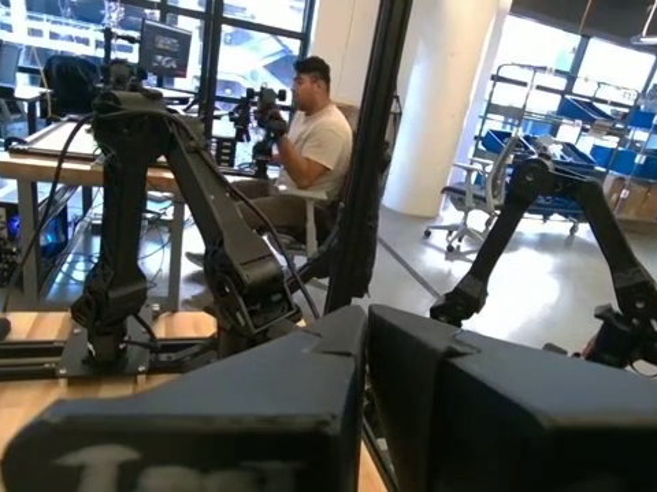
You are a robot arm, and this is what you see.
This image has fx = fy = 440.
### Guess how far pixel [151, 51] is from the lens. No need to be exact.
about 10 ft

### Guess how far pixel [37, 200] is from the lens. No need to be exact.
about 6 ft

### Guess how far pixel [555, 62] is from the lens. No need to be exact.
about 16 ft

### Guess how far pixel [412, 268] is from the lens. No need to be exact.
about 12 ft

